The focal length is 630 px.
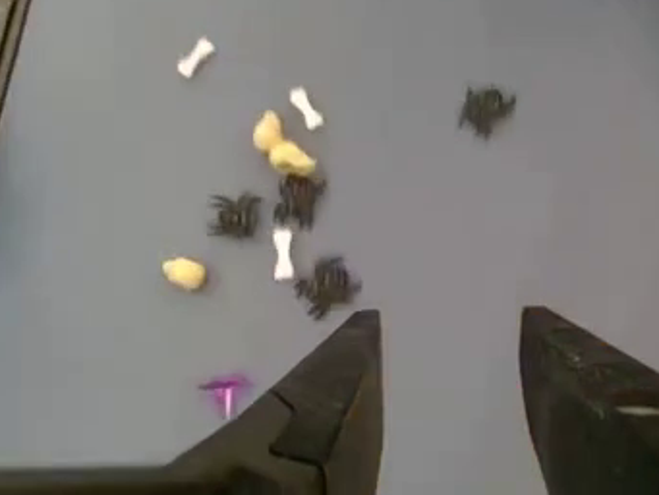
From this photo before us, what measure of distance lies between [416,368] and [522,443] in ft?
0.186

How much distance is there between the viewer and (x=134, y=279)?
0.348 m

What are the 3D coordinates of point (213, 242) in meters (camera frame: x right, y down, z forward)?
(-0.060, -0.003, 0.341)

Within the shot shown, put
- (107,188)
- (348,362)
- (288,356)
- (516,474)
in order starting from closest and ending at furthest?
(348,362), (516,474), (288,356), (107,188)

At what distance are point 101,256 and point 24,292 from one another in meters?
0.049

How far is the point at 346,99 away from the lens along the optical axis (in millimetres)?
344

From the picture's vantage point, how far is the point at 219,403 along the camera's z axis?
0.311 meters

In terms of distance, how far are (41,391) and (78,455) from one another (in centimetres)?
4.2

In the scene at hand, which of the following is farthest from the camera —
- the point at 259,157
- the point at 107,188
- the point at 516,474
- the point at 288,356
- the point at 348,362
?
the point at 107,188

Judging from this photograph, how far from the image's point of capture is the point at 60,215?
14.84 inches

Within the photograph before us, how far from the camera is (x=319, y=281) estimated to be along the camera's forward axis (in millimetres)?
313

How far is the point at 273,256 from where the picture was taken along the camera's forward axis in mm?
327

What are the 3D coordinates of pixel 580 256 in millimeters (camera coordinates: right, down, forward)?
(116, 4, 280)

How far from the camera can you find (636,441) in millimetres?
63

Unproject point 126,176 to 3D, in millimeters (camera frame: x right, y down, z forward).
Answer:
(-115, -40, 372)

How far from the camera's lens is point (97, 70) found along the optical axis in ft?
1.330

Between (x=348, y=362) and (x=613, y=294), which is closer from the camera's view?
(x=348, y=362)

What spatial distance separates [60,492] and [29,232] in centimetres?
37.8

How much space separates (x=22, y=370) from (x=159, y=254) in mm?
95

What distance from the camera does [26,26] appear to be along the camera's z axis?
438 mm

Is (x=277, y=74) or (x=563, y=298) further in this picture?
(x=277, y=74)

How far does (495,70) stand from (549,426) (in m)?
0.269

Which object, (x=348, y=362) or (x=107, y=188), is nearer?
(x=348, y=362)
